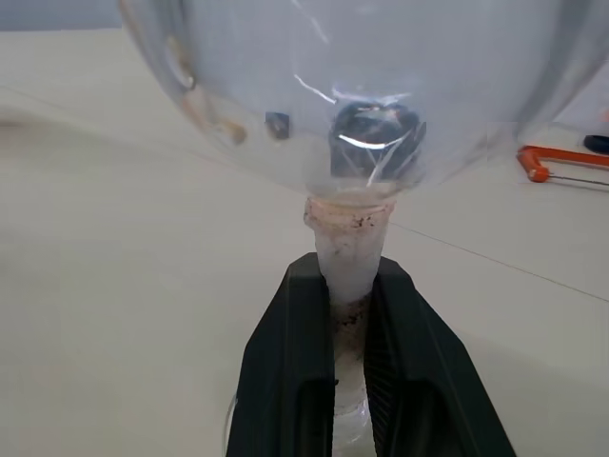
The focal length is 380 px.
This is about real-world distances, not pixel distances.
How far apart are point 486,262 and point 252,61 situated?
19.6 cm

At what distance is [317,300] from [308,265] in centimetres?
1.1

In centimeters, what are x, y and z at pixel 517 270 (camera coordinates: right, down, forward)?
(12.6, 2.5, 21.7)

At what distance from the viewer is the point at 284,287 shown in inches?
2.86

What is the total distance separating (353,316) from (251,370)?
0.025 m

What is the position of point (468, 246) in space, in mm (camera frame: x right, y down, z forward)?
(103, 11, 229)

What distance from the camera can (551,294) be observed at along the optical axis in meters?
0.202

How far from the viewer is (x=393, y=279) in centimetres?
7.6

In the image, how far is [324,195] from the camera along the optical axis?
0.221ft

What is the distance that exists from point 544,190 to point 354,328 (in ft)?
0.981

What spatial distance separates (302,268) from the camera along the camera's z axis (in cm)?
7.7

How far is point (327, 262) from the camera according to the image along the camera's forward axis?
0.072m

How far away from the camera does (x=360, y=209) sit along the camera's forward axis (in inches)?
2.61

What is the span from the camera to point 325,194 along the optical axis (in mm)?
67

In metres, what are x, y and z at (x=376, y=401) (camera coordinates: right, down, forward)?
(0.015, 0.033, 0.071)

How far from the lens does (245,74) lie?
75 millimetres
